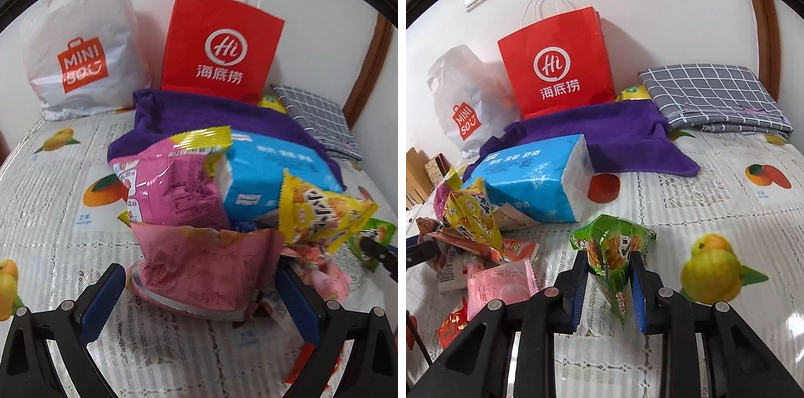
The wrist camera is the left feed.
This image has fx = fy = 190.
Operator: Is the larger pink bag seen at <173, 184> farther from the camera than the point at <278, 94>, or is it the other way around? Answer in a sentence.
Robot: That would be the point at <278, 94>.
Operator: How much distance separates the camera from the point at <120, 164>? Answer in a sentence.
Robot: The point at <120, 164> sits about 142 mm away.
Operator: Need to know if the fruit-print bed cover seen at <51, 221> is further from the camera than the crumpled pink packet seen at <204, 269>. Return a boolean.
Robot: True
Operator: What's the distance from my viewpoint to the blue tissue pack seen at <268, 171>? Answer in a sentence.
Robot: The depth is 157 mm.
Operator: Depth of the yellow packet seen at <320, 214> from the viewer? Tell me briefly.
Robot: Approximately 112 mm.
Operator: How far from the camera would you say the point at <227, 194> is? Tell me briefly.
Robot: Maybe 155 mm.
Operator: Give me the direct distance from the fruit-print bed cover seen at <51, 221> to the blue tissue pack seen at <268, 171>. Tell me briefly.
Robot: Roughly 212 mm in a straight line.
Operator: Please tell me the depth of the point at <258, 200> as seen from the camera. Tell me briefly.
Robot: Estimated at 166 mm.
